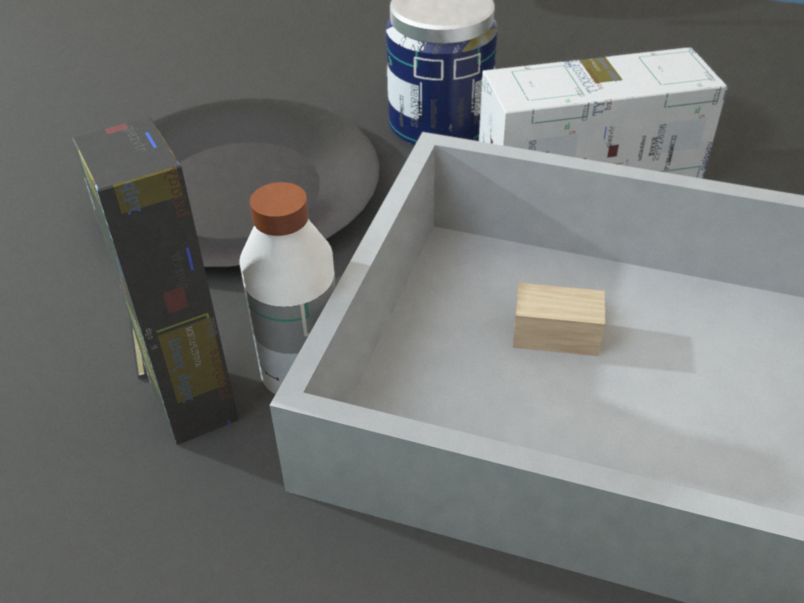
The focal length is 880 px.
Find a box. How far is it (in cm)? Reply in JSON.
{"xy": [159, 272], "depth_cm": 43.1}
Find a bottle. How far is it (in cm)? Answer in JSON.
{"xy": [283, 277], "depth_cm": 47.3}
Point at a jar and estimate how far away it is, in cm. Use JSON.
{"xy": [438, 66], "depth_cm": 67.3}
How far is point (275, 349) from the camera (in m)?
0.51
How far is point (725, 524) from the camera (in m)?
0.39
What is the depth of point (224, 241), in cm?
64.1
